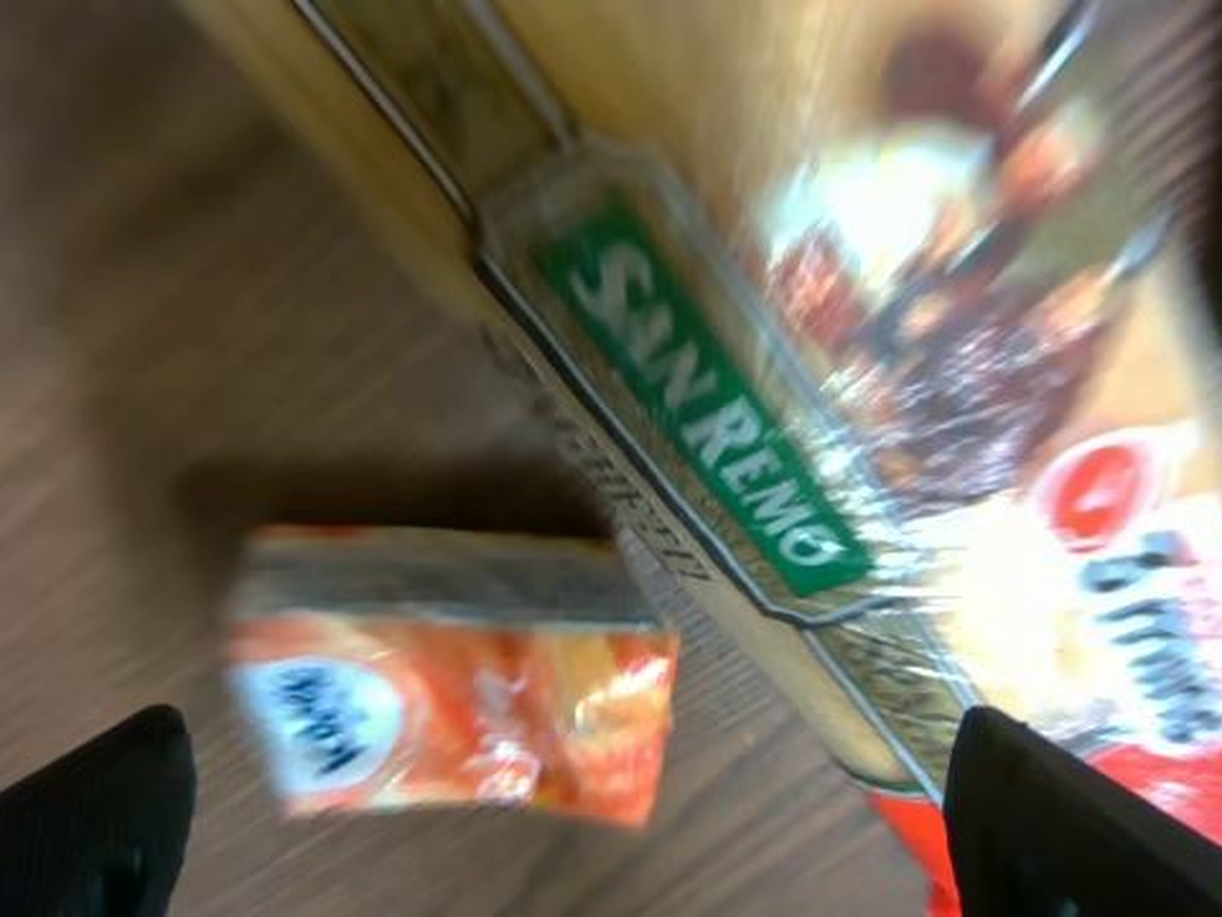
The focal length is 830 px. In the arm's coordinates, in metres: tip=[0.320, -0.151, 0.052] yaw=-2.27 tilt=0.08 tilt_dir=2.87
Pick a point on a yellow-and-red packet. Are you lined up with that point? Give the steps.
Yellow-and-red packet: at (456, 653)
Where the gripper would land: (543, 473)
Error right in the image: about -0.014 m
Error up in the image: about -0.017 m
Image right, in the arm's axes = (cos(yaw), sin(yaw)) = (cos(-2.27), sin(-2.27)) = (-0.644, -0.765)
Image up, in the arm's axes = (-sin(yaw), cos(yaw)) = (0.765, -0.644)
Move = error right * image right + error up * image up = -0.014 * (-0.644, -0.765) + (-0.017) * (0.765, -0.644) = (-0.004, 0.022) m
Target = tip + move = (0.320, -0.151) + (-0.004, 0.022) = (0.316, -0.129) m
Length of the move = sqrt((-0.004)^2 + 0.022^2) = 0.022 m
Lined up (within 0.02 m)? 0.022 >= 0.02, so no
